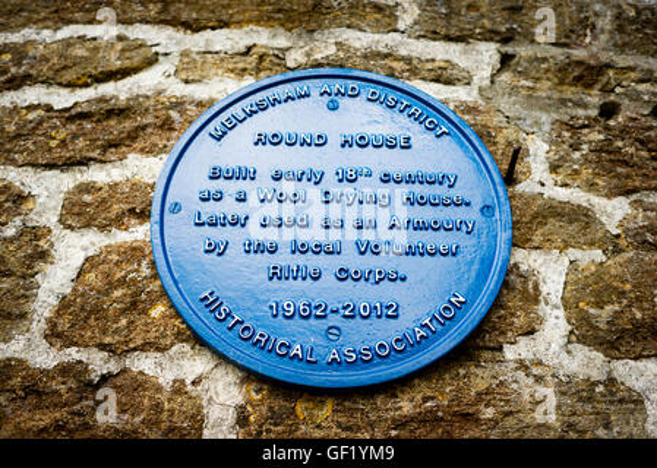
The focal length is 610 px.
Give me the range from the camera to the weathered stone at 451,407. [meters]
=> 0.582 meters
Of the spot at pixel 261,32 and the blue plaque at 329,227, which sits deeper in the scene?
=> the spot at pixel 261,32
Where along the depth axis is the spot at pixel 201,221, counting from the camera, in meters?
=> 0.617 meters
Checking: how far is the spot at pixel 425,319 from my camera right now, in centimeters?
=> 59.0 centimeters
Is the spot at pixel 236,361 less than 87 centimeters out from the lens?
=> yes
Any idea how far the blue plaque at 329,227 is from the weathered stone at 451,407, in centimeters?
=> 20.9 centimeters
